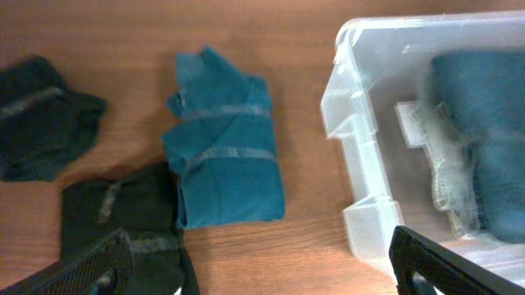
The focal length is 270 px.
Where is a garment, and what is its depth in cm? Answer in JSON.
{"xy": [50, 114], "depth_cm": 33.3}
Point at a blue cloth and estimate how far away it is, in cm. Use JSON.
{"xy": [219, 146], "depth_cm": 30.3}
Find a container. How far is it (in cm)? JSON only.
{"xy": [389, 46], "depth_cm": 31.8}
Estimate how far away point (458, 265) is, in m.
0.066
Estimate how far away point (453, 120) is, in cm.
32.4
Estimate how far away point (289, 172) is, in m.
0.372
